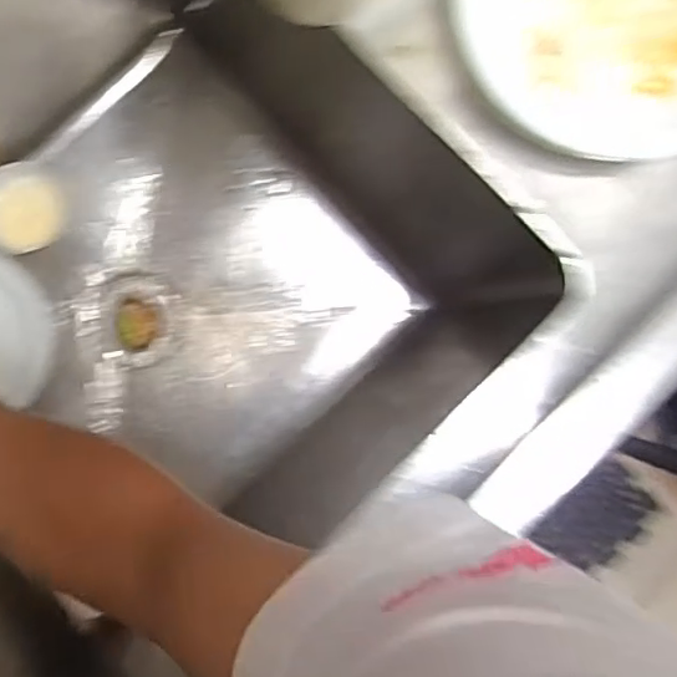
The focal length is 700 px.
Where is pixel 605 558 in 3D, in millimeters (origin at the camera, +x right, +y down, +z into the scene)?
(478, 397, 1423)

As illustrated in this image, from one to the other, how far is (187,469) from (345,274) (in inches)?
12.23

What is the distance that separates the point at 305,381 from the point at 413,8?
18.87 inches

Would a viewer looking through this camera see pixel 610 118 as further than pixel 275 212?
No

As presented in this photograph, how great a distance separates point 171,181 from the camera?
855 mm

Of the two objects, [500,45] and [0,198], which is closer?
[500,45]

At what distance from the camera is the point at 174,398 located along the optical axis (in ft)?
2.850

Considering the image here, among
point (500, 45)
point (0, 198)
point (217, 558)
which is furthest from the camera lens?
point (0, 198)

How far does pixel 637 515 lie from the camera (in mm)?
1373

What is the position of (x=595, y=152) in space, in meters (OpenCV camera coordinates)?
(0.185, -0.139, 0.538)

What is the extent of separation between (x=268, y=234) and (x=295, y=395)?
204mm

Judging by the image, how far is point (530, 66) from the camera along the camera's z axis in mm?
531

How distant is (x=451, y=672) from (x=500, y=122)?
0.435m

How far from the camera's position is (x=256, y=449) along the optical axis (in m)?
0.888

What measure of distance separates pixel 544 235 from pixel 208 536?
0.346 meters

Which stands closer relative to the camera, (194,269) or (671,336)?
(671,336)

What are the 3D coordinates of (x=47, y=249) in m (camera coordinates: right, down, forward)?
(-0.361, -0.110, 0.818)

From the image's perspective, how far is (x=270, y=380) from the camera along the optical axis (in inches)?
34.79

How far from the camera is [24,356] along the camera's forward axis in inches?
31.53

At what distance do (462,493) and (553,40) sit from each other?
1.110 ft

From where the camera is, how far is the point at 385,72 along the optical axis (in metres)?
0.555

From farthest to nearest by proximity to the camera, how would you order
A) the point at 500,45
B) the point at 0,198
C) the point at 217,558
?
the point at 0,198, the point at 500,45, the point at 217,558

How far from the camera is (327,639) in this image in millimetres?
244
